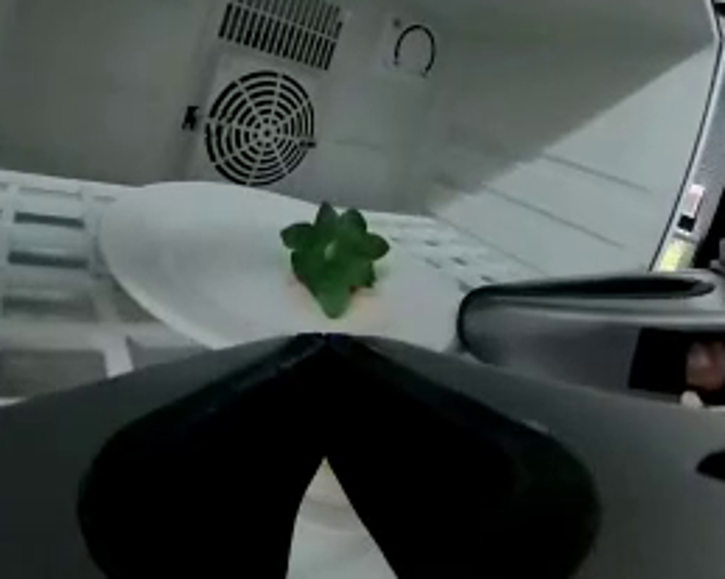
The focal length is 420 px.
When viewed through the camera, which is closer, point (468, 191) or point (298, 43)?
point (298, 43)

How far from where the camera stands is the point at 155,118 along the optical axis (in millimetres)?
215

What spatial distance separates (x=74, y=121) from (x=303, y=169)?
15.8 cm

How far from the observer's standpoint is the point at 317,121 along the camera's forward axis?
11.07 inches

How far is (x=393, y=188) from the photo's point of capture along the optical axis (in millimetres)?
365

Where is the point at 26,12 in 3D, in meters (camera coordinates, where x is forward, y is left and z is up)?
(0.142, 0.173, 0.126)

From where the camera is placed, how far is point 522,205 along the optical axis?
313 millimetres

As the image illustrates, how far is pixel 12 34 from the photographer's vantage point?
14.4 cm

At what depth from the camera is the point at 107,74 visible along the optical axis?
0.605 ft

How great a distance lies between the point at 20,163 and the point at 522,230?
0.339 metres

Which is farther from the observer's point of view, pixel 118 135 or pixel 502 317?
pixel 118 135

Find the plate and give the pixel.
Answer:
[191,253]

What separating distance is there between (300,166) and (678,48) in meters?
0.270

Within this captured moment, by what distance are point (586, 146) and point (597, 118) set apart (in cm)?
2.1

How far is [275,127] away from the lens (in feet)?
0.854

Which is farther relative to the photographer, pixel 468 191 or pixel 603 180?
pixel 468 191

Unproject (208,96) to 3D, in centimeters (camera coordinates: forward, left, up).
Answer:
(22.5, 9.4, 11.3)

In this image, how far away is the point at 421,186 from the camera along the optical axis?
37.4 centimetres
